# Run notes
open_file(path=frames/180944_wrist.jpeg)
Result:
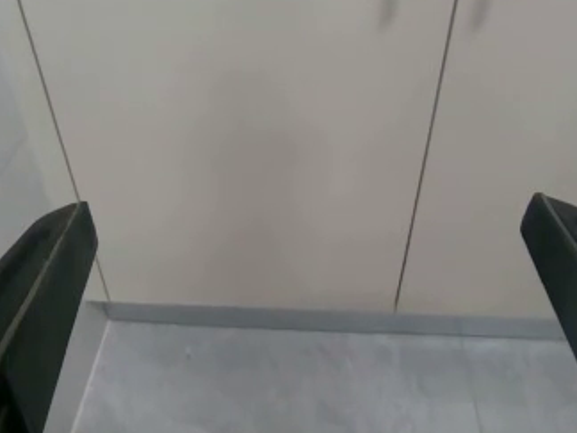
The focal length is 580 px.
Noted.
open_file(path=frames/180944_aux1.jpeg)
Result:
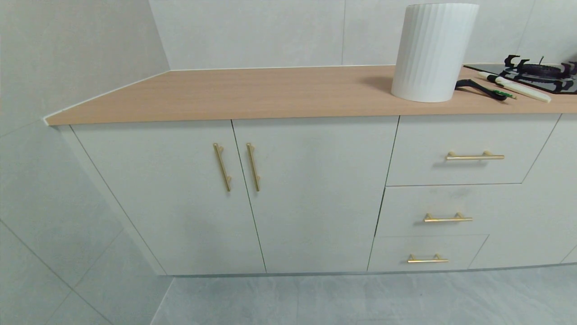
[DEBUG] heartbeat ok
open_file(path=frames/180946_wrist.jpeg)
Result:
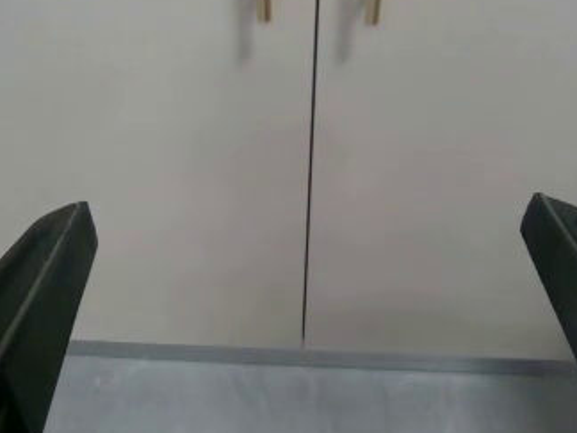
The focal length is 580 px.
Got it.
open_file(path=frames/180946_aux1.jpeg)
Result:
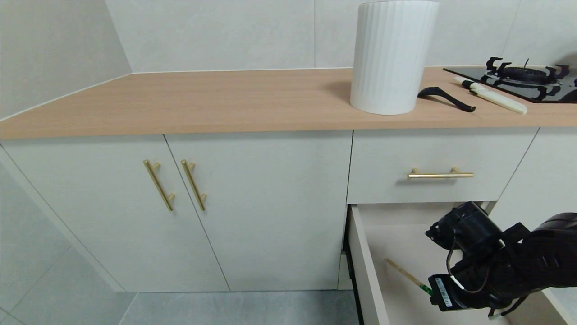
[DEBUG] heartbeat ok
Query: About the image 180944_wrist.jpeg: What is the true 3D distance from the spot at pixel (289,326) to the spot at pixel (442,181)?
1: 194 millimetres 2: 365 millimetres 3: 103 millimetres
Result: 2
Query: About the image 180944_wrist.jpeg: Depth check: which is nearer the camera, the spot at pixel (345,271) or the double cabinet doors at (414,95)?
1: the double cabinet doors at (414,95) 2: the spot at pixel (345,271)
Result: 1
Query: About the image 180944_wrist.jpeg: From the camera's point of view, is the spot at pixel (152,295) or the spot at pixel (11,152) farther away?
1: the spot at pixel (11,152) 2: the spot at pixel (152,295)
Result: 2
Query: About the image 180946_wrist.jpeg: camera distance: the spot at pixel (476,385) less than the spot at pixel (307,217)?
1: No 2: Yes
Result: 1
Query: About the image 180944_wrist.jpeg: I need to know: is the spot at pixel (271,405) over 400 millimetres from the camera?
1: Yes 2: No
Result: 1
